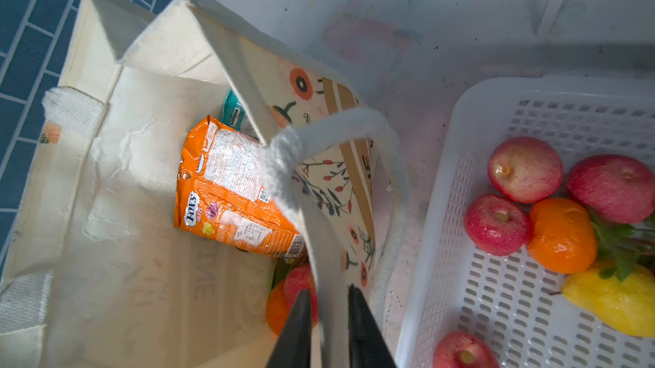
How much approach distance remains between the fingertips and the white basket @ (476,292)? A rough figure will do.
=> ~13 cm
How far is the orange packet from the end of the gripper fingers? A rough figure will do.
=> ~20 cm
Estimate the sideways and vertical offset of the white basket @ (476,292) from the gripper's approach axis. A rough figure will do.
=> 17 cm to the right, 17 cm down
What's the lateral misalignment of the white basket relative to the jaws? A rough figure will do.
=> 17 cm to the right
